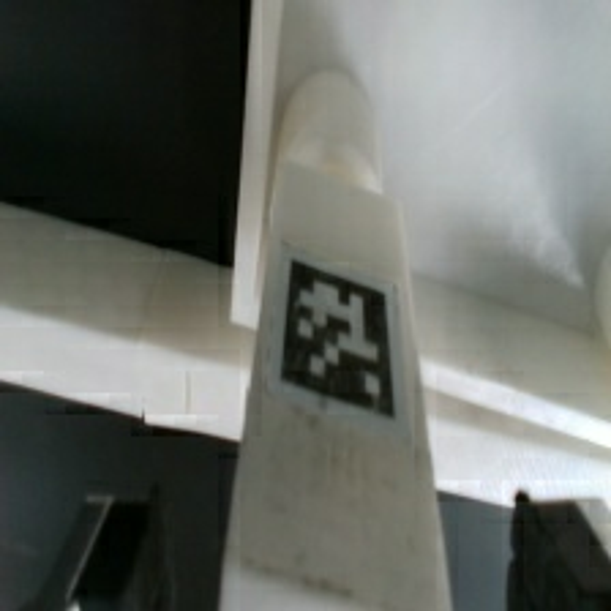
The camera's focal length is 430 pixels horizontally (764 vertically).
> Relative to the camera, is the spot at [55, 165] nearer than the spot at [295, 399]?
No
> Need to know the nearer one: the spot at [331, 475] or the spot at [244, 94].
spot at [331, 475]
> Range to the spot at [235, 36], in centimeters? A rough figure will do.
13
